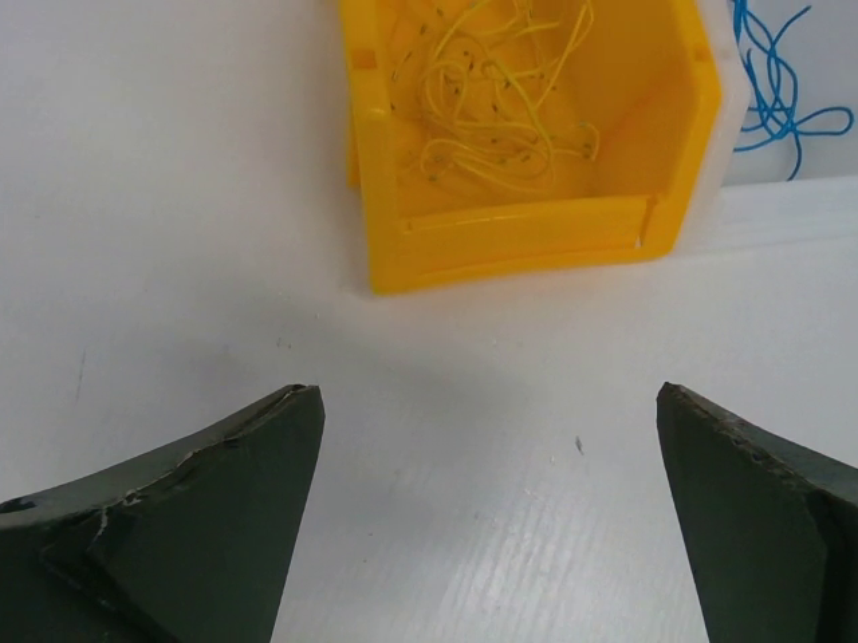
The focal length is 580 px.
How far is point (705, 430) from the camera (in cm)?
11.6
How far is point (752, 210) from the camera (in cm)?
23.7
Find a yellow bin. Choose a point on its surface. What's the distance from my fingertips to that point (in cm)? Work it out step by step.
Where the fingertips would meet: pixel (487, 400), depth ≈ 14.9 cm
Yellow bin: pixel (534, 103), depth ≈ 25.6 cm
Ahead = object depth - fingertip depth = 25.6 - 14.9 = 10.7 cm
Right of the fingertips ≈ 1.9 cm
Down from the fingertips ≈ -11.7 cm
Total distance = √(ahead² + right² + down²) = √(10.7² + 1.9² + (-11.7)²) = 16.0 cm
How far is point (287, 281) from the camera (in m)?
0.220
